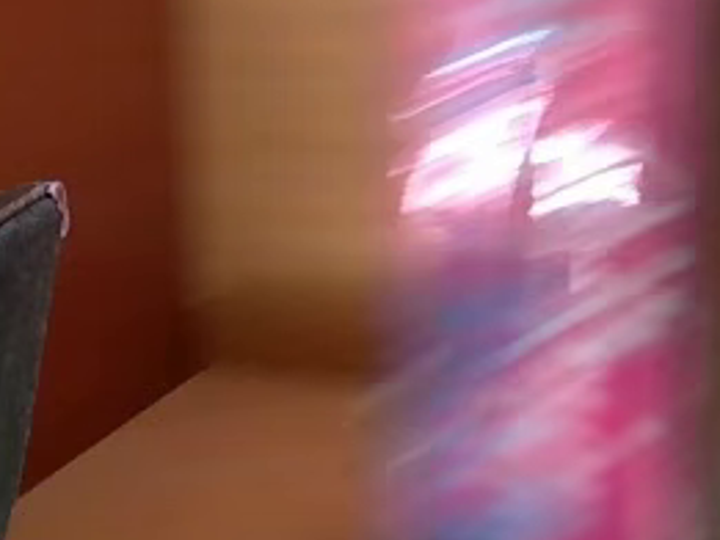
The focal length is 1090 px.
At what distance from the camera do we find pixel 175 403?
29.7 cm

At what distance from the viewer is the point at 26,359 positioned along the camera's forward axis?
9.7 cm

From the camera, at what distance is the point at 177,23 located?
29.4 centimetres

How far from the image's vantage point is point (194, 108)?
30.0cm
